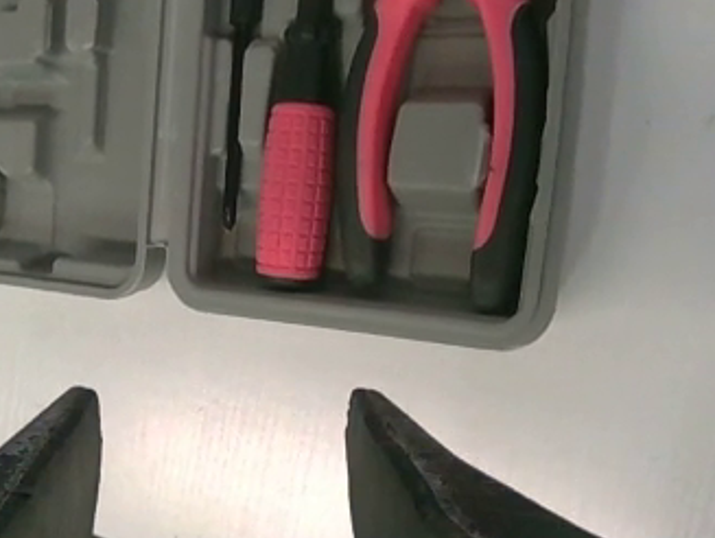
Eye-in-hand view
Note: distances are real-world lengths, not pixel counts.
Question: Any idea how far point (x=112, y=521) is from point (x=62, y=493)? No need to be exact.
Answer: around 23 centimeters

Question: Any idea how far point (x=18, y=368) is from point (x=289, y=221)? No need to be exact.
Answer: around 14 centimeters

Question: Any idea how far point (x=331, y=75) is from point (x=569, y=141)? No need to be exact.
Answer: around 7 centimeters

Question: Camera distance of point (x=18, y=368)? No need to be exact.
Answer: around 33 centimeters

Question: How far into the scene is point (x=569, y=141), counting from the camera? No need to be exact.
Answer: around 24 centimeters

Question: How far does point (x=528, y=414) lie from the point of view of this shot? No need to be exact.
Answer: around 26 centimeters

